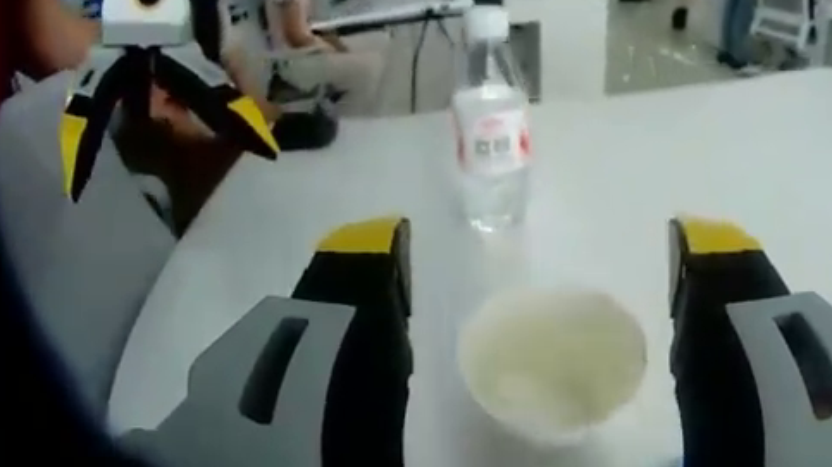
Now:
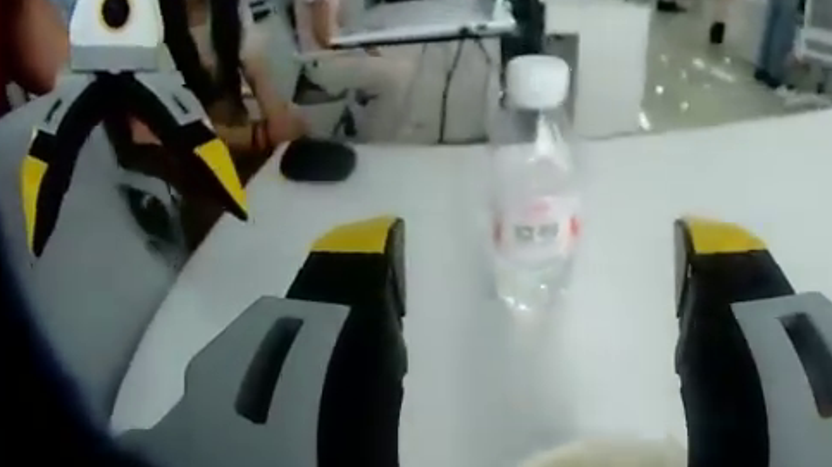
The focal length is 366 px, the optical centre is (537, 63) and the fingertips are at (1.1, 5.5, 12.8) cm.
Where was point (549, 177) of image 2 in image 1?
[500, 97]
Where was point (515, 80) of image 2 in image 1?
[471, 21]
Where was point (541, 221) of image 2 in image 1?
[495, 136]
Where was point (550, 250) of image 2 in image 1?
[505, 165]
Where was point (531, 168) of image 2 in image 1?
[484, 91]
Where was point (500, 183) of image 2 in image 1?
[460, 113]
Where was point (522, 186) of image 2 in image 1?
[478, 108]
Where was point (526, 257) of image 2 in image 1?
[485, 171]
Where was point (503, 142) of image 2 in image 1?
[462, 82]
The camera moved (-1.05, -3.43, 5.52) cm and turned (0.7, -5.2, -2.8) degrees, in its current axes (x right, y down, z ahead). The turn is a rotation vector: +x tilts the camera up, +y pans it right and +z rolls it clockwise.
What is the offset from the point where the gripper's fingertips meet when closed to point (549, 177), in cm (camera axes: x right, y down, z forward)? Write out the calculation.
Match in image 1: (500, 97)
Lens distortion: small
With the camera's turn undone = (500, 97) rotated by (-0.7, 5.2, 2.8) degrees = (532, 100)
Parallax in y = 100 − 177 = -77 px
Pixels from centre = 100 − 63 = 37 px
Depth = (focal length × move down − pixels from centre × move ahead) / parallax = (366 × (-3.43) − 37 × 5.52) / (-77) = (-1255.38 − 204.24) / (-77) = -1459.62 / (-77) = 19.0 cm
Right of the camera ≈ 0.6 cm
Down from the camera ≈ 6.1 cm
From the fingertips = (right, down, depth) − fingertips = (0.6, 6.1, 19.0) − (1.1, 5.5, 12.8) = (-0.5, 0.6, 6.2) cm
Would the fingertips close on that exact spot? no
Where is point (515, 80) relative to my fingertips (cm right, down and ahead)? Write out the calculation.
Match in image 1: (471, 21)
Lens distortion: small
With the camera's turn undone = (471, 21) rotated by (-0.7, 5.2, 2.8) degrees = (507, 24)
Parallax in y = 24 − 80 = -56 px
Pixels from centre = 24 − 63 = -39 px
Depth = (focal length × move down − pixels from centre × move ahead) / parallax = (366 × (-3.43) − (-39) × 5.52) / (-56) = (-1255.38 − (-215.28)) / (-56) = -1040.1 / (-56) = 18.6 cm
Right of the camera = (x − centre x) × depth / focal length = (515 − 537) × 18.6 / 366 = -1.1 cm
Down from the camera = (y − centre y) × depth / focal length = (80 − 63) × 18.6 / 366 = 0.9 cm
From the fingertips = (right, down, depth) − fingertips = (-1.1, 0.9, 18.6) − (1.1, 5.5, 12.8) = (-2.2, -4.6, 5.8) cm
Would the fingertips close on that exact spot? no
